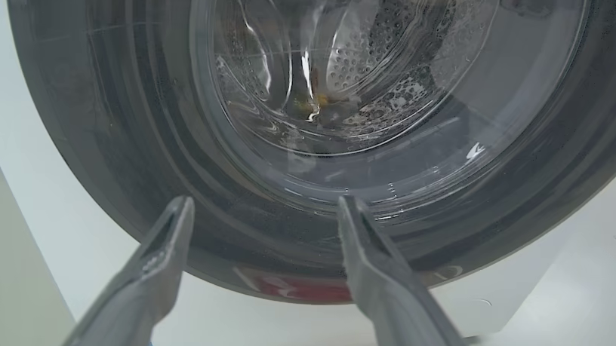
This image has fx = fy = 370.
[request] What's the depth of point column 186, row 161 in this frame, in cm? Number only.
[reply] 28.1
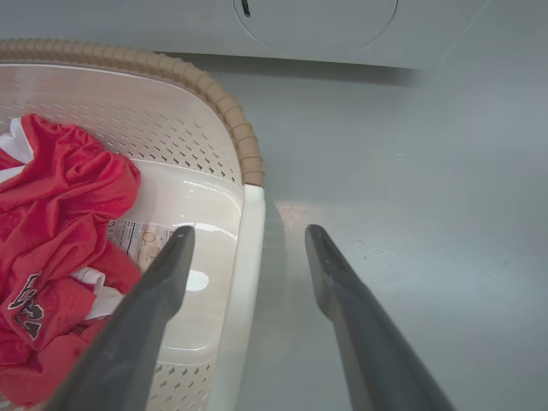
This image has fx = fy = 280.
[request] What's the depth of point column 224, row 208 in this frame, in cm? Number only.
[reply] 24.4
